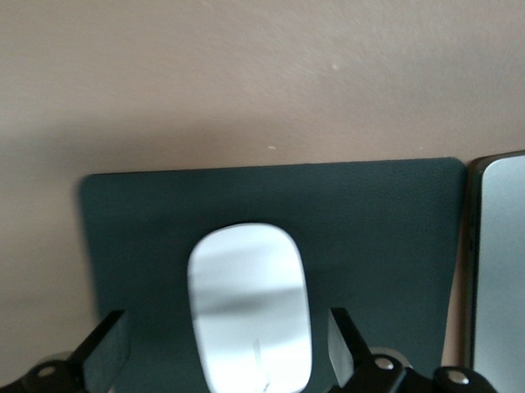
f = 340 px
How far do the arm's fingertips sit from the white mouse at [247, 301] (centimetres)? Looks like 1.2 centimetres.
